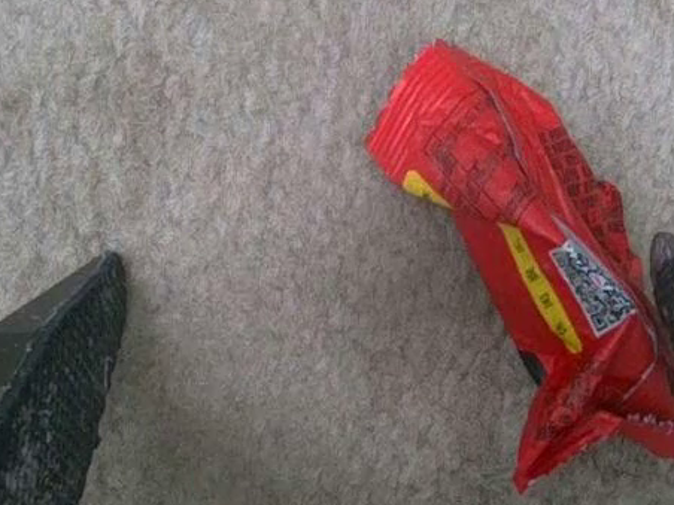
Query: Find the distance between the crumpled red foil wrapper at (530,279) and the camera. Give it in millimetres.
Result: 129 mm
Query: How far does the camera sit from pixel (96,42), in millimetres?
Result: 140 mm
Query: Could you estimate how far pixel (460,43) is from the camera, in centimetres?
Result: 14.7 cm
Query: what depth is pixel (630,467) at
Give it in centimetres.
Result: 14.5 cm
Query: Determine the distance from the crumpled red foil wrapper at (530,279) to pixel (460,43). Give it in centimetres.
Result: 4.1 cm
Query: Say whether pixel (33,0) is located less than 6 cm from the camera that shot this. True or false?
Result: False
